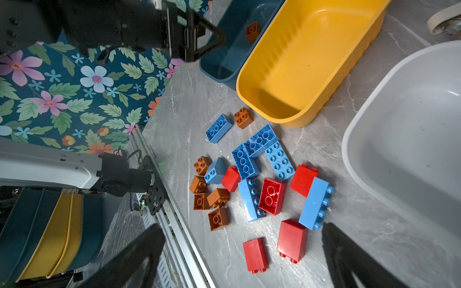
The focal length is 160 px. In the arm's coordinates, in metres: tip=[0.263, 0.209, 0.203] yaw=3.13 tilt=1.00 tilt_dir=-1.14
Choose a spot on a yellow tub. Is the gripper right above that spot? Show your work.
Yellow tub: at (316, 39)
Where the gripper would land: (304, 222)
Offset right in the picture ≈ 0.062 m
Offset up in the picture ≈ 0.296 m
Picture right, in the arm's axes = (cos(yaw), sin(yaw)) = (cos(3.13), sin(3.13)) = (-1.000, 0.012)
Picture up, in the arm's axes = (-sin(yaw), cos(yaw)) = (-0.012, -1.000)
Move = offset right × picture right + offset up × picture up = 0.062 × (-1.000, 0.012) + 0.296 × (-0.012, -1.000) = (-0.066, -0.295) m
Target = tip + move = (0.263, 0.209) + (-0.066, -0.295) = (0.197, -0.086) m
Distance to move = √((-0.066)² + (-0.295)²) = 0.302 m
Lined up (within 0.02 m)? 0.302 ≥ 0.02, so no
